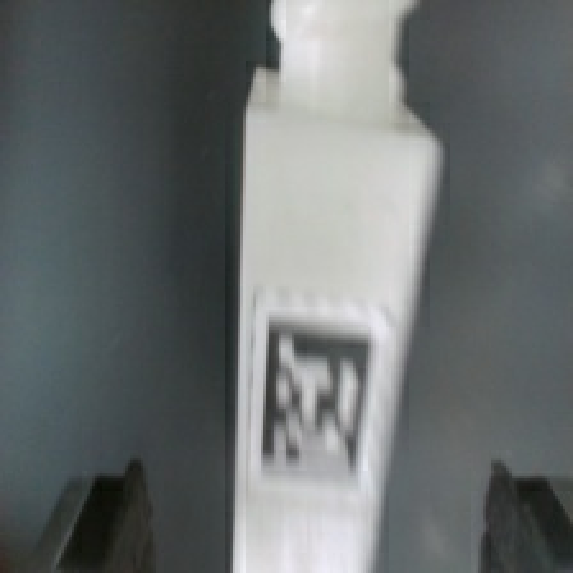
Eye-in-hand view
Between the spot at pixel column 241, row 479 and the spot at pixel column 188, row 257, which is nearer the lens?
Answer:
spot at pixel column 241, row 479
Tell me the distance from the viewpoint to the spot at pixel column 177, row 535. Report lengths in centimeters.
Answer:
12.3
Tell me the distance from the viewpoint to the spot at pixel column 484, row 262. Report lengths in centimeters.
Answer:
10.4
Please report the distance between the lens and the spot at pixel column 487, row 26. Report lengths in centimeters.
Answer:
9.0
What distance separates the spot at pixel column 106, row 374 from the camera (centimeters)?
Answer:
11.0
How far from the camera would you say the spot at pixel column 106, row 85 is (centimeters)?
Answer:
9.1
